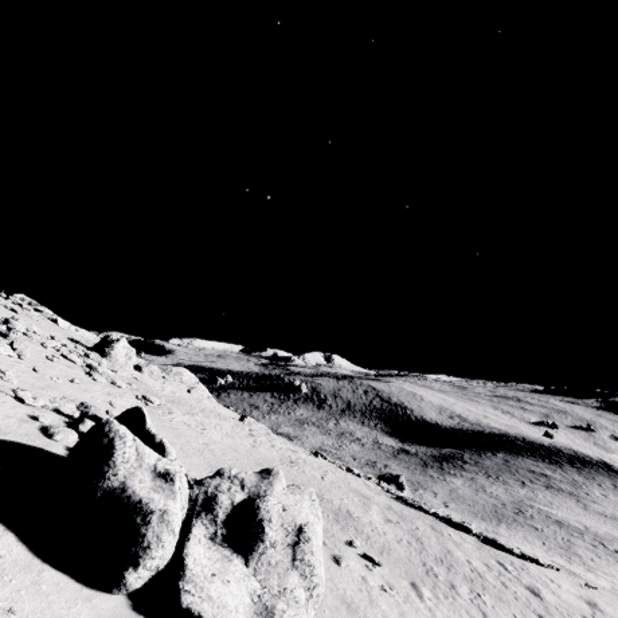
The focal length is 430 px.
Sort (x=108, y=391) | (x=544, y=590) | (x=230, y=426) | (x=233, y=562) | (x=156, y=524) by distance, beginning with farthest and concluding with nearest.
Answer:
(x=230, y=426), (x=108, y=391), (x=544, y=590), (x=233, y=562), (x=156, y=524)

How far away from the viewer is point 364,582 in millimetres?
13270

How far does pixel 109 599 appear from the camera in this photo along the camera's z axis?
24.0 feet

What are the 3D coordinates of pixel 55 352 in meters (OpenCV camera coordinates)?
(-14.67, 2.62, 24.99)

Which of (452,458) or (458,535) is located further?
(452,458)

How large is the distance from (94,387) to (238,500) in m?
15.0

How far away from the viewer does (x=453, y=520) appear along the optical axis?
25.4 meters

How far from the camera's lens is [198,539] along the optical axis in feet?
28.7

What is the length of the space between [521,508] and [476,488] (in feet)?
27.0

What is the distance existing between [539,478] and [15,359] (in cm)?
7013

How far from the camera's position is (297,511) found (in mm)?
10374

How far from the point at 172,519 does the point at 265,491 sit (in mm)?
2605

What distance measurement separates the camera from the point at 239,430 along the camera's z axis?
30.3 metres

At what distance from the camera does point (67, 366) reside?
23.2 meters

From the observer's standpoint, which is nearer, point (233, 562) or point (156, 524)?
point (156, 524)

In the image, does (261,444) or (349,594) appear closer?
(349,594)

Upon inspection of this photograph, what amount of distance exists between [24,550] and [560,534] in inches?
1801

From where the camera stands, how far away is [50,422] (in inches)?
545

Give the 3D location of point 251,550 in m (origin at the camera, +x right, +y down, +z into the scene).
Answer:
(-1.21, 5.14, 9.10)

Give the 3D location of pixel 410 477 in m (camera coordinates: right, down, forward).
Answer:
(13.45, 22.58, 56.87)

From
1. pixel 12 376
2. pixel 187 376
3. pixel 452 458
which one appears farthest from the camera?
pixel 452 458

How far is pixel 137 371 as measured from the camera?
123 feet

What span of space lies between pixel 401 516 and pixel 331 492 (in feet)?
12.8
